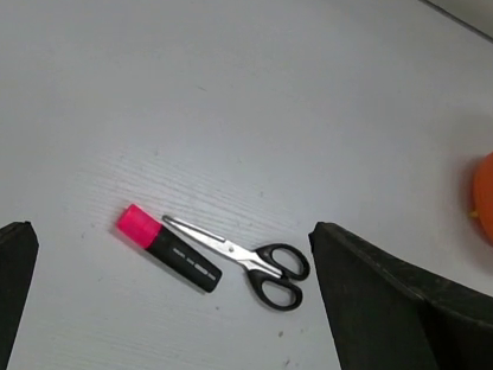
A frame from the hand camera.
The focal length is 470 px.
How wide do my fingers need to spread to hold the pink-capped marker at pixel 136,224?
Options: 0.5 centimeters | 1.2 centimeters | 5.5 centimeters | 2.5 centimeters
2.5 centimeters

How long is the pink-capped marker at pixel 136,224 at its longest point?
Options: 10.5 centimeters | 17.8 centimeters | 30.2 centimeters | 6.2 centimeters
10.5 centimeters

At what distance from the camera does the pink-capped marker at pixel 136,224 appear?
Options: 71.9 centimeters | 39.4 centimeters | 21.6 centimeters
39.4 centimeters

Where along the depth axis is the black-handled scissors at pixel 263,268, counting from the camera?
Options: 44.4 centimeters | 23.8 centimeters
44.4 centimeters

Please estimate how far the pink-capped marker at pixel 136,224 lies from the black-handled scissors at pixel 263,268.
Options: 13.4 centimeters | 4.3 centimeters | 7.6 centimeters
13.4 centimeters

